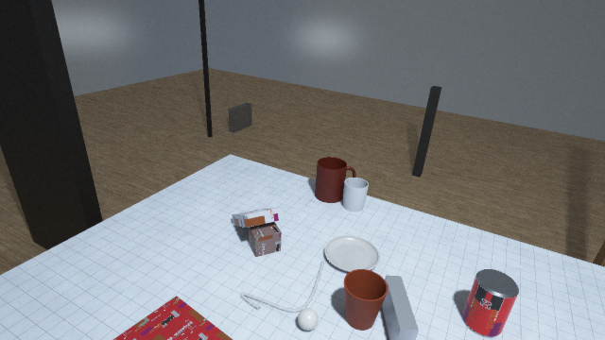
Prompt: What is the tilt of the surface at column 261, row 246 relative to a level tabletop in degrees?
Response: 90

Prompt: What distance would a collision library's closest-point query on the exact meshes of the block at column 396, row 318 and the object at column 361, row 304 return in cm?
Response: 1.2

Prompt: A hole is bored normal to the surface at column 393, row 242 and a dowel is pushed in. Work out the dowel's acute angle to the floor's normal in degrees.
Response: 0

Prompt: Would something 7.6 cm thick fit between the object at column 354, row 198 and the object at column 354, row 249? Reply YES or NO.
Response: YES

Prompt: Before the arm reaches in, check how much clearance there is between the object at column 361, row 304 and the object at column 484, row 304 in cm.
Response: 16.8

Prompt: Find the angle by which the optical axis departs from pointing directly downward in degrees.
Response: 63

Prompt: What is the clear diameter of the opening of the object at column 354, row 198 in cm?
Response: 6.5

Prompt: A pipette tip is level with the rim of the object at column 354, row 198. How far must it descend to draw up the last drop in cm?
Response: 7.9

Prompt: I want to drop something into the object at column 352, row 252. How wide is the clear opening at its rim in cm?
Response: 12.6

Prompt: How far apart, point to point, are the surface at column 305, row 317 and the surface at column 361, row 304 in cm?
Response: 10.7

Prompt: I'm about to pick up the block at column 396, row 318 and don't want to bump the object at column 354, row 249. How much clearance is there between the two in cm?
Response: 7.3

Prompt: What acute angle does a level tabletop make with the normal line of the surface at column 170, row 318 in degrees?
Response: 90

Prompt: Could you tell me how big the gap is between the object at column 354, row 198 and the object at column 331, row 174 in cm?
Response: 1.1

